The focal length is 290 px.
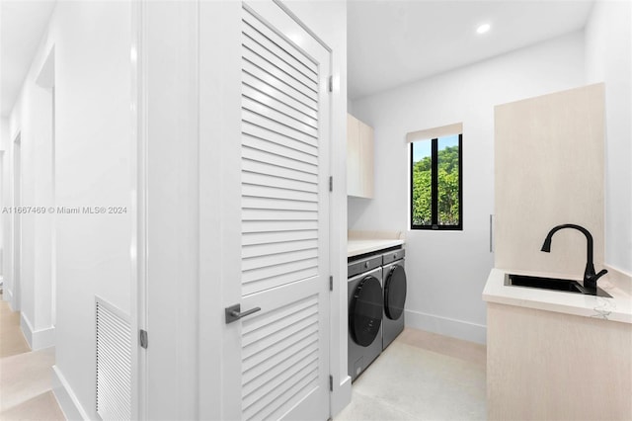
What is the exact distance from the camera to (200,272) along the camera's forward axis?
3.15ft

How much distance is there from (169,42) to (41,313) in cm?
298

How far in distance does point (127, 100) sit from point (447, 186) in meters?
2.82

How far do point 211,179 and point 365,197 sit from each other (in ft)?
7.67

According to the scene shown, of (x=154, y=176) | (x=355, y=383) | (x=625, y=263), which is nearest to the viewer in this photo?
(x=154, y=176)

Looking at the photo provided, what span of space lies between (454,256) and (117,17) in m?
2.99

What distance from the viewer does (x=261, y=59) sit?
122 centimetres

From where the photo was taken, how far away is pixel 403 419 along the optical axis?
5.50 feet

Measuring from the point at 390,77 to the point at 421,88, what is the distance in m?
0.35

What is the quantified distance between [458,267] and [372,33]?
2.23 m

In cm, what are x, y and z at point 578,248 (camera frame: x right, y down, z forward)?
(167, 24, 184)

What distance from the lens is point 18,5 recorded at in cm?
196

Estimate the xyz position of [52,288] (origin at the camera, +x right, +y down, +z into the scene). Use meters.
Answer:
(-2.45, 0.72, 2.68)

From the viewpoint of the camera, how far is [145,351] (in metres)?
0.88

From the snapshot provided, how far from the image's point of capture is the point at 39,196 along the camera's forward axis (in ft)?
8.38

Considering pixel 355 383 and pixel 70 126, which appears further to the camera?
pixel 355 383

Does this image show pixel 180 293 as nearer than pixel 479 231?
Yes

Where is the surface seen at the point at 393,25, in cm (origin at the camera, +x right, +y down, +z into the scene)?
(58, -140, 218)

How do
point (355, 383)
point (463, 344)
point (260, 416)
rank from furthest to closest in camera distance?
point (463, 344), point (355, 383), point (260, 416)

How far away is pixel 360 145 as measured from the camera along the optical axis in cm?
301

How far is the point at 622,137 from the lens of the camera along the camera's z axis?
1524 mm

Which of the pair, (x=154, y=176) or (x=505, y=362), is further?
(x=505, y=362)

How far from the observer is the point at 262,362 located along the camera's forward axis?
48.2 inches
